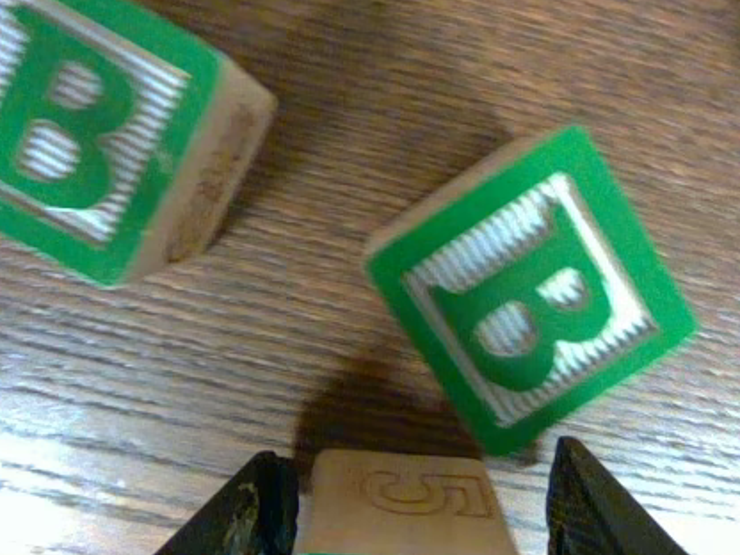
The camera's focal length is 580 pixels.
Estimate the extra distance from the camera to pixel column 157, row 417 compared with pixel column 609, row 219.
3.8 centimeters.
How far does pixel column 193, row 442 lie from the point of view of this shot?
10.4 centimeters.
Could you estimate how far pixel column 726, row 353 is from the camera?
9.9 centimeters.
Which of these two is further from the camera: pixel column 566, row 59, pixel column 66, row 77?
Pixel column 566, row 59.
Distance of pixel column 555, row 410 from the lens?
6.9 centimeters.
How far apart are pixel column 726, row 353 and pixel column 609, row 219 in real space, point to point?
5.3 centimeters.
